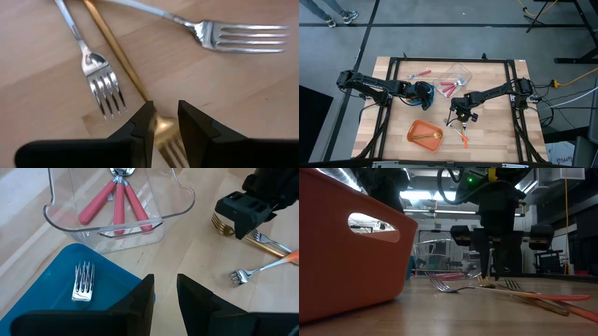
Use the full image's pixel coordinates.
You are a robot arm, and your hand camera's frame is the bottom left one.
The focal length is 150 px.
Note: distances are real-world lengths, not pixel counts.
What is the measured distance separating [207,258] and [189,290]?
218 mm

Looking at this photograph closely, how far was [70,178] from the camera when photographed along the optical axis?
288mm

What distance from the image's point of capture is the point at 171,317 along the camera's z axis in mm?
236

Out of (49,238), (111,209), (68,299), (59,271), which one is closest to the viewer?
(59,271)

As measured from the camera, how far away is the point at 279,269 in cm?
29.5

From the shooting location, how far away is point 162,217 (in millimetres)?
174

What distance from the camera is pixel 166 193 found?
0.312 m

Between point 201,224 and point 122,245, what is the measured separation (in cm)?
16.1

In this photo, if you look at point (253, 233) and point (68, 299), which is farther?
point (253, 233)

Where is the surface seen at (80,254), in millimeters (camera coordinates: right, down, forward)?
(-95, 2, 203)

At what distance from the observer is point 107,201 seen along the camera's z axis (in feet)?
0.928

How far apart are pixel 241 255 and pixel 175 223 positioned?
0.475ft

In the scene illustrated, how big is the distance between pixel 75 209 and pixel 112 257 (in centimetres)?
11.3

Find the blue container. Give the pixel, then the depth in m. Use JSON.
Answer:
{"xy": [51, 290], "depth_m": 0.194}

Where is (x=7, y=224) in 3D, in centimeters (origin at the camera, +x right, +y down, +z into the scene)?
(-23.2, -4.7, 24.3)

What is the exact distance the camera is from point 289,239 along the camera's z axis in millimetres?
323

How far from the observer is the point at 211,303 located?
2.52 inches

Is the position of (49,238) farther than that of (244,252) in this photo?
No
